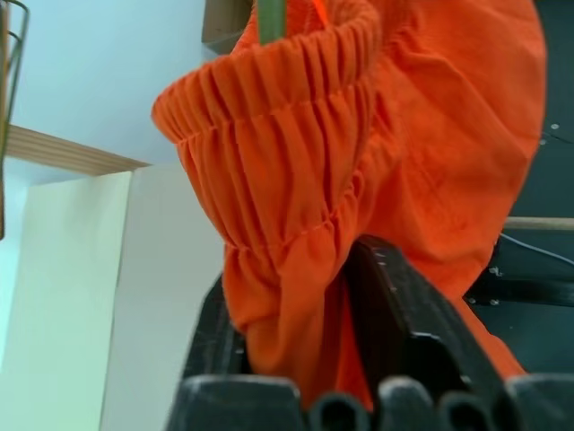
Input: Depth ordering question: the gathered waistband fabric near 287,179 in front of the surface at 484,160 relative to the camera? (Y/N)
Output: Y.
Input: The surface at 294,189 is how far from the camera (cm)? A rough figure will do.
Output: 6 cm.
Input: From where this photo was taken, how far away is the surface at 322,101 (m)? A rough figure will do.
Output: 0.06 m.
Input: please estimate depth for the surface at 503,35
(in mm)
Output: 116 mm.
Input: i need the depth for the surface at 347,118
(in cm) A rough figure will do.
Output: 6 cm.
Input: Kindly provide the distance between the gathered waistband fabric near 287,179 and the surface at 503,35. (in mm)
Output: 105 mm.
